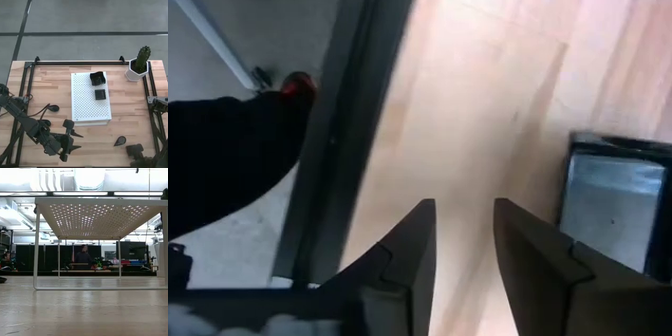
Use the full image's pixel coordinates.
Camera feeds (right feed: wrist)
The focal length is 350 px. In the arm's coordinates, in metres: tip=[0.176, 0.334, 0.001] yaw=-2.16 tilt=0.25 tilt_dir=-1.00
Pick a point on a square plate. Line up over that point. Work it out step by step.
Square plate: pixel (637, 214)
Going straight down, the gripper lands at: (469, 209)
Gap right in the image ≈ 0.056 m
Gap up in the image ≈ -0.001 m
Image right, in the arm's axes = (cos(yaw), sin(yaw)) = (cos(-2.16), sin(-2.16)) = (-0.556, -0.831)
Image up, in the arm's axes = (-sin(yaw), cos(yaw)) = (0.831, -0.556)
Move = gap right × image right + gap up × image up = 0.056 × (-0.556, -0.831) + (-0.001) × (0.831, -0.556) = (-0.032, -0.046) m
Goal = tip + move = (0.176, 0.334) + (-0.032, -0.046) = (0.144, 0.288) m
Length of the move = √((-0.032)² + (-0.046)²) = 0.056 m
Lined up before moving (within 0.02 m)? 0.056 ≥ 0.02, so no
